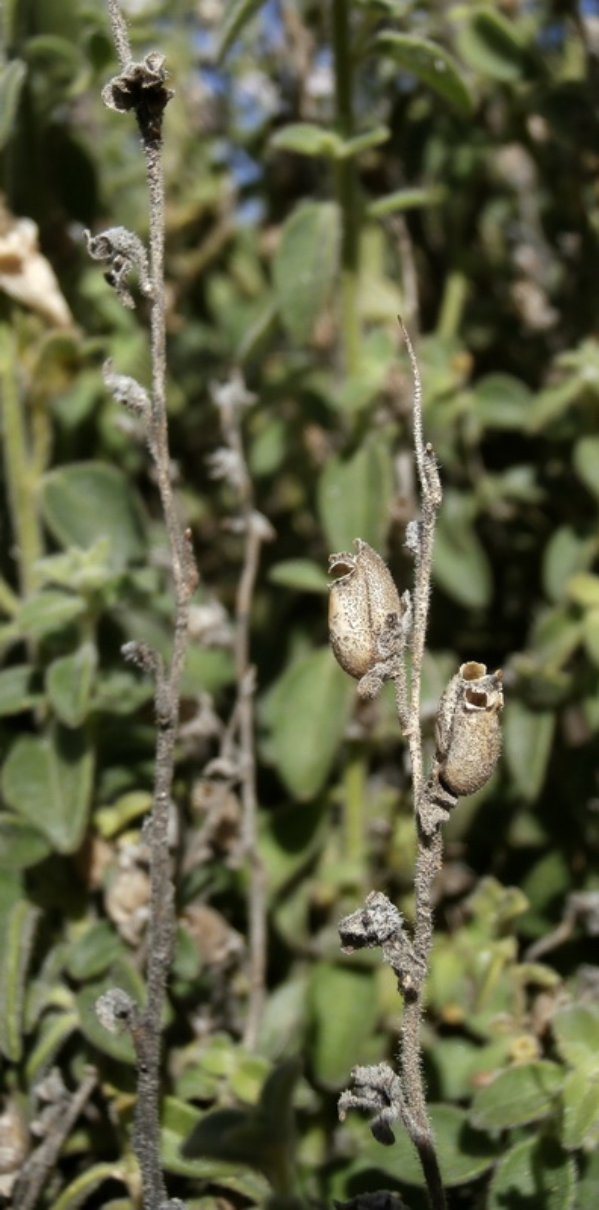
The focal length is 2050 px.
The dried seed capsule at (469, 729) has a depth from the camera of 163 mm.
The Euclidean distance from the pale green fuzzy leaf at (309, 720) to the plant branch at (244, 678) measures 21 mm.
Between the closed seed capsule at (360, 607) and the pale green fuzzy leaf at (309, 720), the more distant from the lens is the pale green fuzzy leaf.
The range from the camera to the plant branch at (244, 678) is 220 mm.
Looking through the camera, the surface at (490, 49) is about 265 mm away.
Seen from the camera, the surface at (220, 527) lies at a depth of 280 mm.
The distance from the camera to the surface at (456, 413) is 266 mm.
